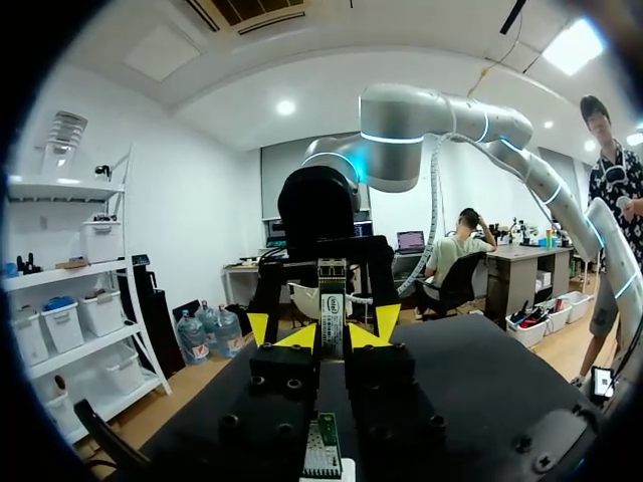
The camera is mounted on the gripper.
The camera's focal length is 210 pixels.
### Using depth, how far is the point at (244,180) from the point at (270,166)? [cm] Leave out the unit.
53

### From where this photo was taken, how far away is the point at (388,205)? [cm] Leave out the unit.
295

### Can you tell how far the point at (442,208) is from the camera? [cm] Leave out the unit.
274

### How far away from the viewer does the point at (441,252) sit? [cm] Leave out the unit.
145

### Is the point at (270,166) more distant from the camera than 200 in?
Nope

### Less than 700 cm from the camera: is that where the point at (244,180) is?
Yep

